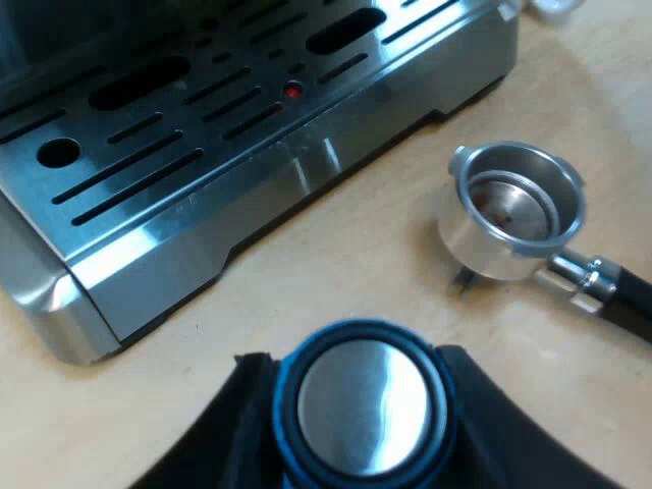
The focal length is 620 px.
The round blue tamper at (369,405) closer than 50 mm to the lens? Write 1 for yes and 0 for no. 0
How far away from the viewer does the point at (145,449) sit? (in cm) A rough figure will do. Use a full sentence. The point at (145,449) is at a depth of 27 cm.
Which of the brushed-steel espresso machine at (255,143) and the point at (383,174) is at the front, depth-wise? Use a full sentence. Comparing the brushed-steel espresso machine at (255,143) and the point at (383,174), the smaller distance from the camera belongs to the brushed-steel espresso machine at (255,143).
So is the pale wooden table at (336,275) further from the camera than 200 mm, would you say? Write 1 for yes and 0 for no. 1
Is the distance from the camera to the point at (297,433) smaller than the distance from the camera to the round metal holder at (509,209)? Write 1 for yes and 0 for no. 1
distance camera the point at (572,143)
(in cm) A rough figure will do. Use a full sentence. The camera is separated from the point at (572,143) by 39 cm.
